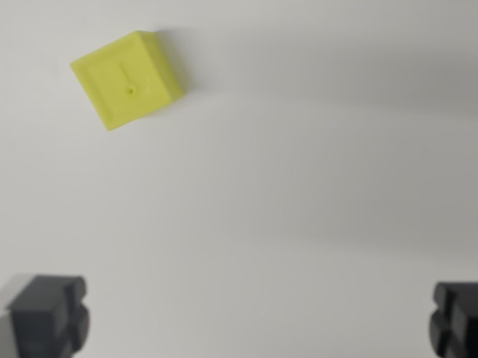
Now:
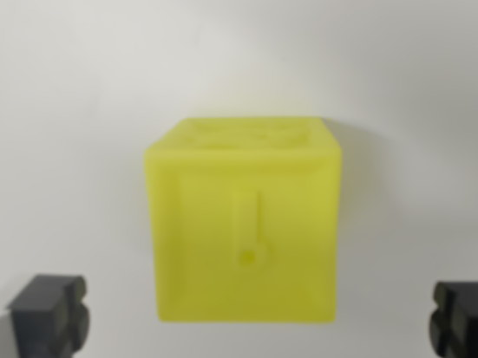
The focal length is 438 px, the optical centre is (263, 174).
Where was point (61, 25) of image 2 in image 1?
[28, 41]
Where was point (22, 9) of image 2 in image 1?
[10, 42]
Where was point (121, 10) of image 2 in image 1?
[49, 23]
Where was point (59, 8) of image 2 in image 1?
[24, 34]
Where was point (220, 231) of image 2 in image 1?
[113, 84]
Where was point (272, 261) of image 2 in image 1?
[138, 87]
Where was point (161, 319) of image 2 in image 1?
[108, 129]
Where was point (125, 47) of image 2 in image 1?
[57, 38]
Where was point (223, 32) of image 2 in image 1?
[94, 13]
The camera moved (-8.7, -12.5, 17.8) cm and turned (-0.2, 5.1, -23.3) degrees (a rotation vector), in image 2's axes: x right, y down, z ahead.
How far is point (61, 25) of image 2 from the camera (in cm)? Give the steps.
Match in image 1: (28, 41)
Lens distortion: small
Without the rotation = (28, 41) rotated by (0.2, -5.1, 23.3) degrees = (53, -61)
Disparity in y = -61 - 25 = -86 px
Pixels from centre = -61 - 174 = -235 px
Depth = (focal length × move down - pixels from centre × move ahead) / disparity = (438 × (-12.5) - (-235) × 17.8) / (-86) = (-5475 - (-4183)) / (-86) = -1292 / (-86) = 15.0 cm
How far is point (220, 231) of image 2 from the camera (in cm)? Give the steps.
Match in image 1: (113, 84)
Lens distortion: small
Without the rotation = (113, 84) rotated by (0.2, -5.1, 23.3) degrees = (119, 18)
Disparity in y = 18 - 231 = -213 px
Pixels from centre = 18 - 174 = -156 px
Depth = (focal length × move down - pixels from centre × move ahead) / disparity = (438 × (-12.5) - (-156) × 17.8) / (-213) = (-5475 - (-2776.8)) / (-213) = -2698.2 / (-213) = 12.7 cm
